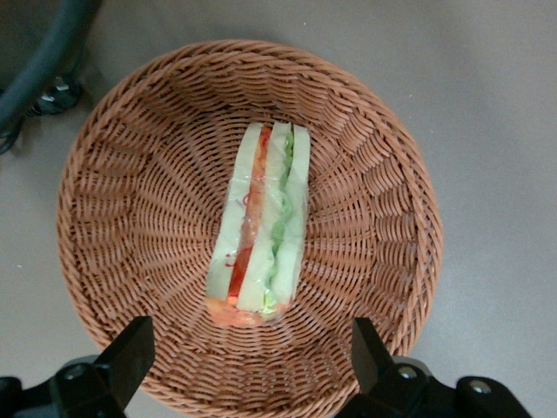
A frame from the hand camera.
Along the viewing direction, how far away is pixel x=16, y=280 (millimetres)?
Around 351 millimetres

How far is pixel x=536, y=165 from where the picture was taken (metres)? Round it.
Around 0.26 metres

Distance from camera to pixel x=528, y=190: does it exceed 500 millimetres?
No

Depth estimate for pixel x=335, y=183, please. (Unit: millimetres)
Around 269 millimetres

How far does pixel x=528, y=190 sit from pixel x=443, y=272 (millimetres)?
Around 91 millimetres

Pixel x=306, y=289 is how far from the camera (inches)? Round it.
Around 11 inches

